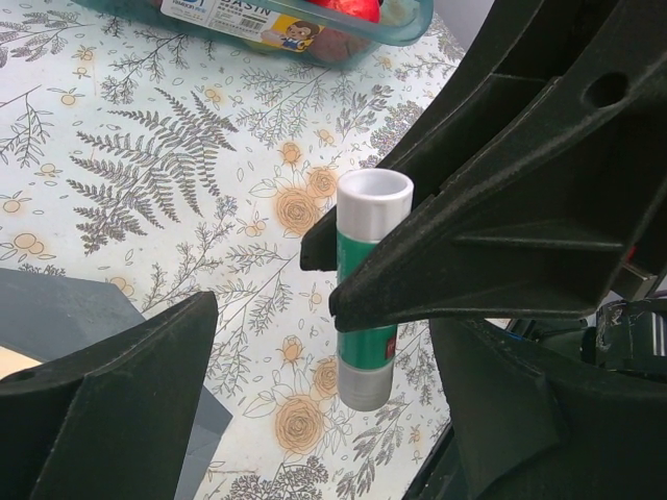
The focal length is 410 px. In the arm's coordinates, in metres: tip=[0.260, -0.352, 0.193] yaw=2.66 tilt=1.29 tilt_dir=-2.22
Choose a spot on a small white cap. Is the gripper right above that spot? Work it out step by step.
Small white cap: pixel (365, 390)
Where the gripper would land: (321, 303)
Gap right in the picture ≈ 0.008 m
Gap up in the picture ≈ -0.031 m
Picture right, in the arm's axes = (cos(yaw), sin(yaw)) = (cos(2.66), sin(2.66)) = (-0.886, 0.463)
Picture up, in the arm's axes = (-sin(yaw), cos(yaw)) = (-0.463, -0.886)
Move = gap right × picture right + gap up × picture up = 0.008 × (-0.886, 0.463) + (-0.031) × (-0.463, -0.886) = (0.007, 0.031) m
New position = tip + move = (0.260, -0.352) + (0.007, 0.031) = (0.267, -0.321) m
Distance to move = √(0.007² + 0.031²) = 0.032 m
Lined up (within 0.02 m)? 0.032 ≥ 0.02, so no
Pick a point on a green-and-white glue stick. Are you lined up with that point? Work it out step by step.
Green-and-white glue stick: pixel (373, 195)
Where the gripper would land: (321, 303)
Gap right in the picture ≈ -0.016 m (measured parallel to the ground, though from here the point appears right of the landing spot)
Gap up in the picture ≈ 0.012 m
Picture right, in the arm's axes = (cos(yaw), sin(yaw)) = (cos(2.66), sin(2.66)) = (-0.886, 0.463)
Picture up, in the arm's axes = (-sin(yaw), cos(yaw)) = (-0.463, -0.886)
Move = gap right × picture right + gap up × picture up = -0.016 × (-0.886, 0.463) + 0.012 × (-0.463, -0.886) = (0.009, -0.018) m
New position = tip + move = (0.260, -0.352) + (0.009, -0.018) = (0.269, -0.370) m
Distance to move = √(0.009² + (-0.018)²) = 0.02012 m
Lined up (within 0.02 m)? 0.02012 ≥ 0.02, so no
